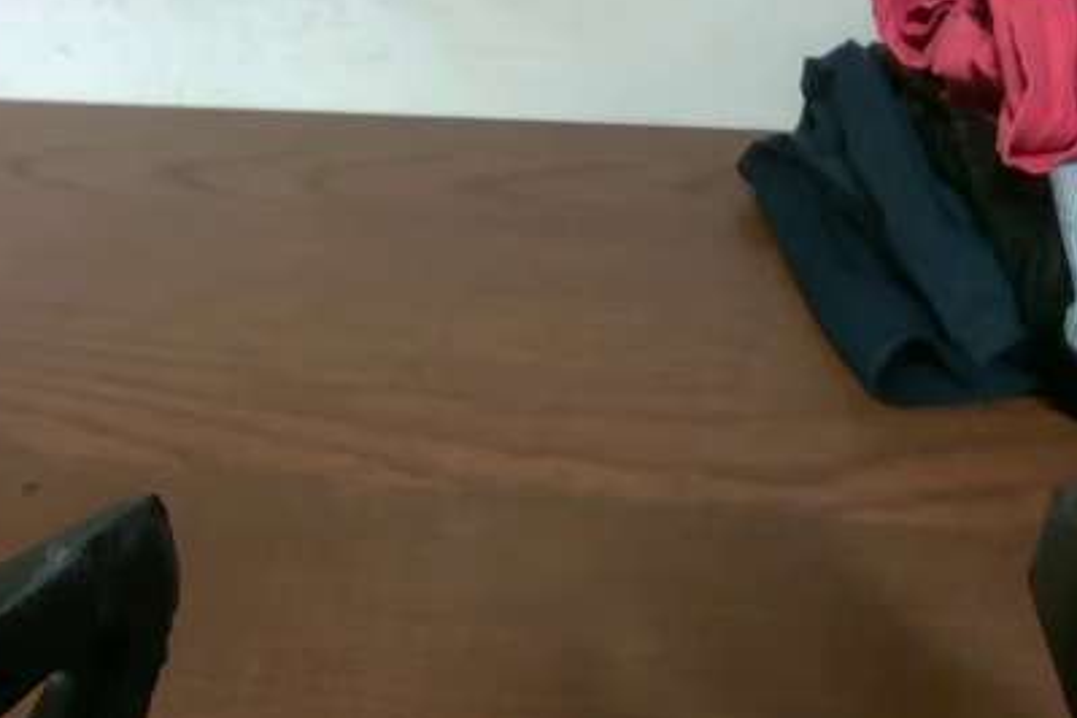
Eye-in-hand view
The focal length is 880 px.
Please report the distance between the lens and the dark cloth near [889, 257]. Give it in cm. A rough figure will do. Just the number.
40
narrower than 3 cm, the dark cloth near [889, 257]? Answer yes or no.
No
